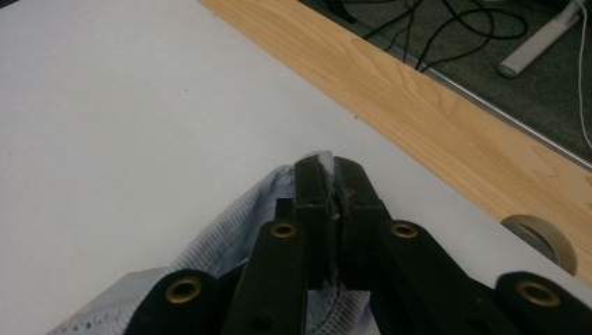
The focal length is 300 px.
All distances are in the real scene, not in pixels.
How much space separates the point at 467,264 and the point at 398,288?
0.155 m

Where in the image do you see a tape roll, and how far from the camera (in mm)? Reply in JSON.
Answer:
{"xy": [545, 242], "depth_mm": 209}

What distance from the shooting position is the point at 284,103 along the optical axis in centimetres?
25.8

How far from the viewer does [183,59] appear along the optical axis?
29.3 centimetres

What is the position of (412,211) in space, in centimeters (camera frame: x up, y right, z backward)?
(-3.0, 7.9, -20.5)

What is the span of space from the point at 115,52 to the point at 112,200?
17.0 cm

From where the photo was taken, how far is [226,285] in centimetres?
6.4

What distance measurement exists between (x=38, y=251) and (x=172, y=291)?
0.213 meters

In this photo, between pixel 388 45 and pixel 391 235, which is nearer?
pixel 391 235

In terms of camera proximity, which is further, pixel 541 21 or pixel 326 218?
pixel 541 21

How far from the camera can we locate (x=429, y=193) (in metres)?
0.211

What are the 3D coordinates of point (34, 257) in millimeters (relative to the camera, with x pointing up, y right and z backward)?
(-61, -175, -202)

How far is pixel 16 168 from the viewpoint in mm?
240

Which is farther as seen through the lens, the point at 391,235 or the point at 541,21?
the point at 541,21

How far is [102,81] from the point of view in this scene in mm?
285

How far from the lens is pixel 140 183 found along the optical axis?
227mm

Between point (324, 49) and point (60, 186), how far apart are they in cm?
26.5

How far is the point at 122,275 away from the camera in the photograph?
193 millimetres
